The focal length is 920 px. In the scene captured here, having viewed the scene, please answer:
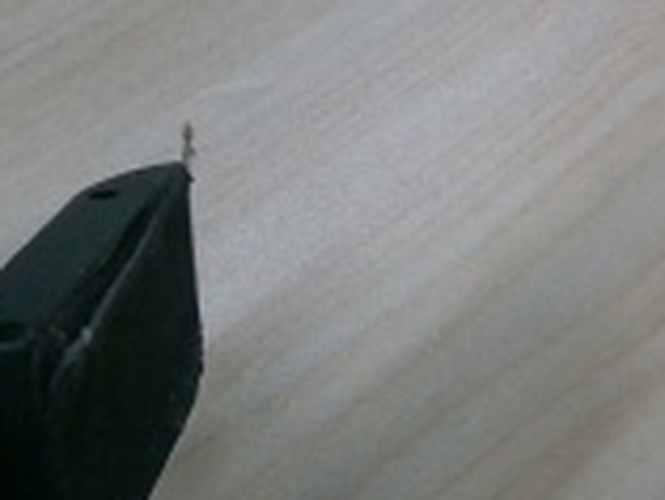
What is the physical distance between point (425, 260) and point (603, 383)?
0.096ft

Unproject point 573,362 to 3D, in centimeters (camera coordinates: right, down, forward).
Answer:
(3.3, 1.5, 12.4)

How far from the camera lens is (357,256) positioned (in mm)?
129

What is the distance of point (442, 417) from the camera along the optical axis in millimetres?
121

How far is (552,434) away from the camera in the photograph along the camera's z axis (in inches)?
4.75

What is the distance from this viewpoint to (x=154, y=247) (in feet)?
0.28

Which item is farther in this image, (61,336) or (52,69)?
(52,69)

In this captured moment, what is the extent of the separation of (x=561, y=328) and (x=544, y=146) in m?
0.03

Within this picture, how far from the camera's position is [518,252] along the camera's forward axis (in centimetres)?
13.0

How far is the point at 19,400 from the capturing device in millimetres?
67

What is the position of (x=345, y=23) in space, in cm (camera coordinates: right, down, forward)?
(0.2, -3.6, 14.3)

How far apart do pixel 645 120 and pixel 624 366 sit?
40mm

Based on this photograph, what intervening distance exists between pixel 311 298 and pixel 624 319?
0.04 meters

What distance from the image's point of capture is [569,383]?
0.12 m

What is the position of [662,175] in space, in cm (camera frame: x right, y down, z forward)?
(5.0, -1.1, 13.5)

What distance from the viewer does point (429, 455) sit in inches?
4.71

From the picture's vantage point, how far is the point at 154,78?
138mm

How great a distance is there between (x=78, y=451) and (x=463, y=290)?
0.07 meters

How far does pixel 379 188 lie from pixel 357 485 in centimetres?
4.1

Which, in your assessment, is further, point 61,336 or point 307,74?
point 307,74

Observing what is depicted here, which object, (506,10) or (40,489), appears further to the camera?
(506,10)
